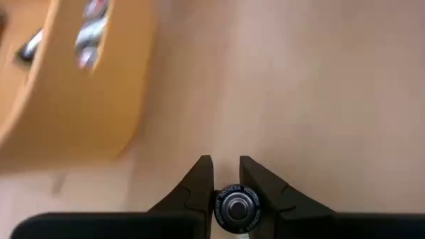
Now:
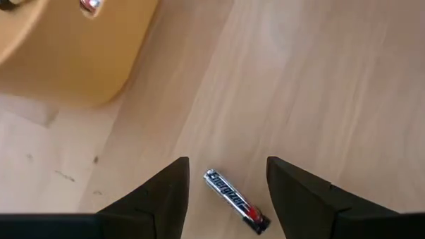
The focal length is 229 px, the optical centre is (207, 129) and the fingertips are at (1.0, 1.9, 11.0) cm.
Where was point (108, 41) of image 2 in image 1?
[111, 92]
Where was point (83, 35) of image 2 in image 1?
[84, 93]
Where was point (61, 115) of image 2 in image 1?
[71, 178]
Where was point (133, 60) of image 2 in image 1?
[140, 101]
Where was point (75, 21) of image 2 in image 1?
[73, 81]
